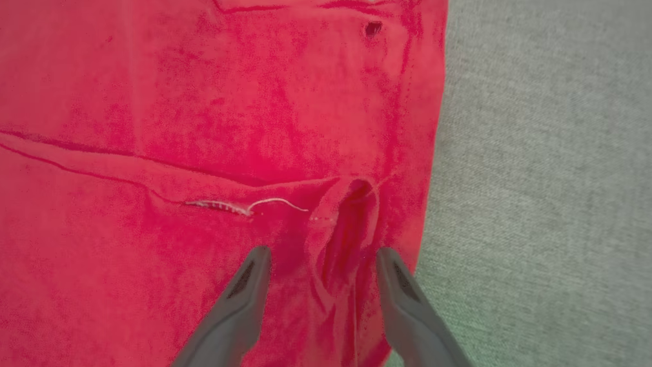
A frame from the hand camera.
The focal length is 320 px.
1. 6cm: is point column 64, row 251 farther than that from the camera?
Yes
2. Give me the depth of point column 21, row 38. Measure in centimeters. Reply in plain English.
It's about 15.6cm away.
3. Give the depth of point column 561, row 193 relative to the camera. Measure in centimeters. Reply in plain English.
Its depth is about 12.5cm.
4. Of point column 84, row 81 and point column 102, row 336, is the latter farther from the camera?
No
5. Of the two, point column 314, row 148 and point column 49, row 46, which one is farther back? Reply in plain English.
Point column 49, row 46, I'd say.
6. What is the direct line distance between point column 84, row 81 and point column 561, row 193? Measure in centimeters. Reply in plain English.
They're about 21.1cm apart.
